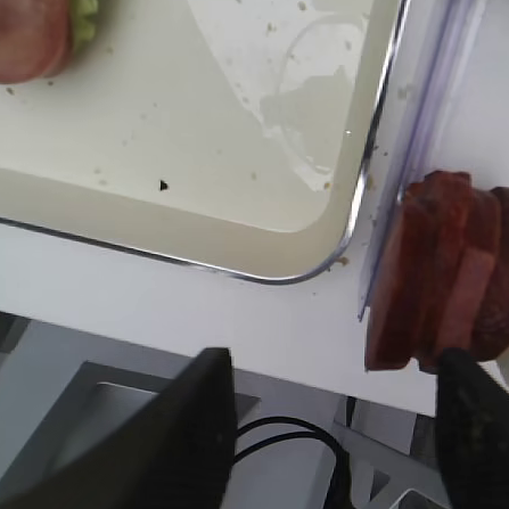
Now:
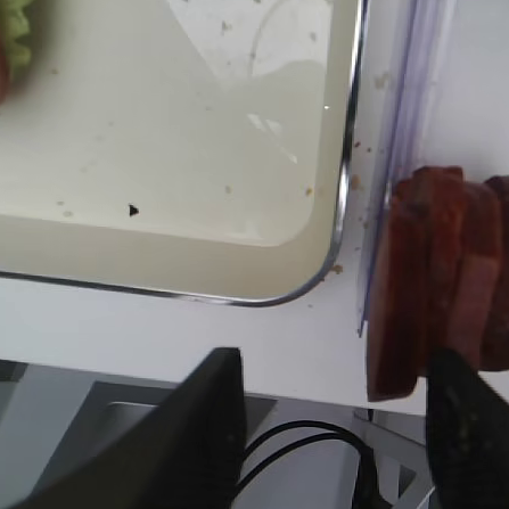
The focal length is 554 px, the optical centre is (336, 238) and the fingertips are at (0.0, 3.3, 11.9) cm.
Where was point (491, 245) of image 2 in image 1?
[490, 241]
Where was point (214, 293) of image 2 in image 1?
[228, 267]
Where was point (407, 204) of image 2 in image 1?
[419, 199]
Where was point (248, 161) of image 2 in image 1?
[274, 153]
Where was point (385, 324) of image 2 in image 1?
[391, 297]
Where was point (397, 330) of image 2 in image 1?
[402, 303]
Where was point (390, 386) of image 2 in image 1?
[389, 355]
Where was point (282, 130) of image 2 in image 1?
[307, 131]
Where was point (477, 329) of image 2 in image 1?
[470, 316]
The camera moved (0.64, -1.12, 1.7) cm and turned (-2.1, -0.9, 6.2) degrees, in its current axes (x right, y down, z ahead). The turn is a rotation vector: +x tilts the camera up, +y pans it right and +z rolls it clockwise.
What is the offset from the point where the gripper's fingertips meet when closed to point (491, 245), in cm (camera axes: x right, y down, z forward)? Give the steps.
Same point in image 1: (490, 241)
Lens distortion: small
Without the rotation = (490, 241) rotated by (2.1, 0.9, -6.2) degrees = (498, 203)
Shift in y = 203 - 245 = -42 px
Pixels from centre = 203 - 238 = -35 px
Depth = (focal length × move down - pixels from centre × move ahead) / shift = (554 × (-1.12) - (-35) × 1.7) / (-42) = (-620.48 - (-59.5)) / (-42) = -560.98 / (-42) = 13.4 cm
Right of the camera = (x - centre x) × depth / focal length = (491 - 336) × 13.4 / 554 = 3.7 cm
Down from the camera = (y - centre y) × depth / focal length = (245 - 238) × 13.4 / 554 = 0.2 cm
Offset = (right, down, depth) - fingertips = (3.7, 0.2, 13.4) - (0.0, 3.3, 11.9) = (3.7, -3.1, 1.5) cm
Between the fingers? no
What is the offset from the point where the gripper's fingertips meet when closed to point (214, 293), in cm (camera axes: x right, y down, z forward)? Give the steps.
Same point in image 1: (228, 267)
Lens distortion: small
Without the rotation = (228, 267) rotated by (2.1, 0.9, -6.2) degrees = (240, 258)
Shift in y = 258 - 293 = -35 px
Pixels from centre = 258 - 238 = 20 px
Depth = (focal length × move down - pixels from centre × move ahead) / shift = (554 × (-1.12) - 20 × 1.7) / (-35) = (-620.48 - 34) / (-35) = -654.48 / (-35) = 18.7 cm
Right of the camera = (x - centre x) × depth / focal length = (214 - 336) × 18.7 / 554 = -4.1 cm
Down from the camera = (y - centre y) × depth / focal length = (293 - 238) × 18.7 / 554 = 1.9 cm
Offset = (right, down, depth) - fingertips = (-4.1, 1.9, 18.7) - (0.0, 3.3, 11.9) = (-4.1, -1.4, 6.8) cm
Between the fingers? no
